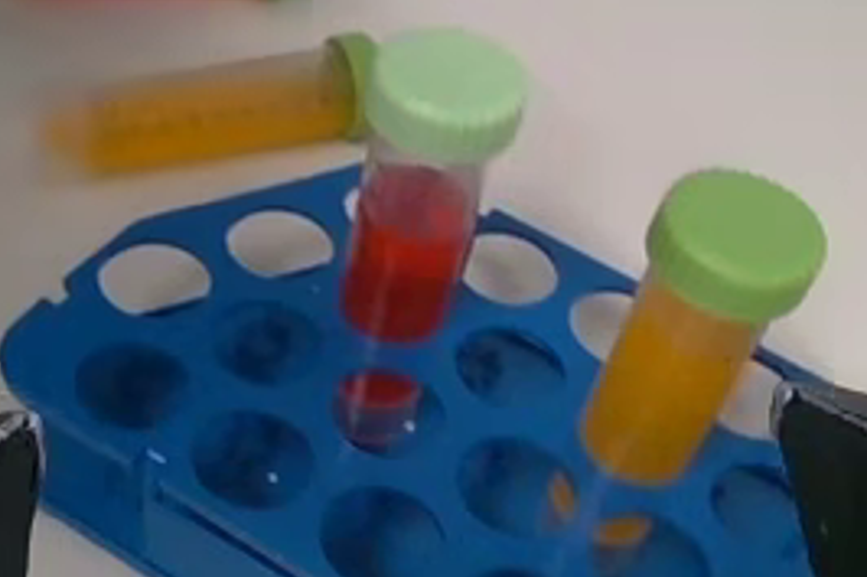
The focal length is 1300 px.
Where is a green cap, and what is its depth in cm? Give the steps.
Pixel: (738, 246)
Edges: (660, 206), (811, 282)
Size in the image = √((811 - 660)² + (282 - 206)²) = 169 px
Real size ≈ 3.2 cm
Depth = focal length × real size / size in the image = 1300 × 3.2 / 169 = 24.6 cm
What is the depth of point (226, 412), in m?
0.298
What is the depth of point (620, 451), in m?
0.297
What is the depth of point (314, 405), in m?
0.303
